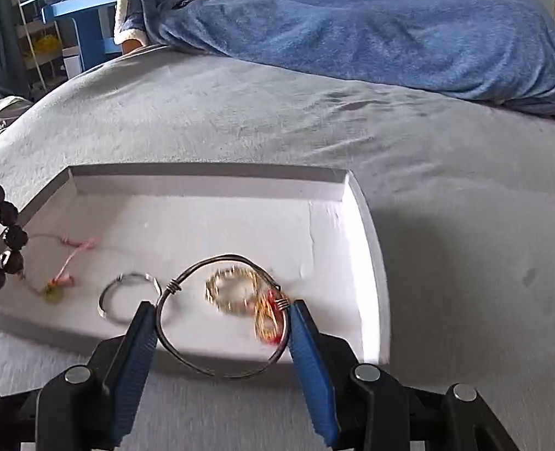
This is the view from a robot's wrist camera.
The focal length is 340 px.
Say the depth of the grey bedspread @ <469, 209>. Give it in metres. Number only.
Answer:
0.336
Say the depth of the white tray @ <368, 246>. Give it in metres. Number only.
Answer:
0.234
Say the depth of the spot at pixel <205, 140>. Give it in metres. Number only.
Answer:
0.435
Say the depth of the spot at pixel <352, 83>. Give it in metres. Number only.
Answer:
0.728
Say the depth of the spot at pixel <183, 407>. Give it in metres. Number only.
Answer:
0.166
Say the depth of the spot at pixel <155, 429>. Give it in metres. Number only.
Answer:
0.152
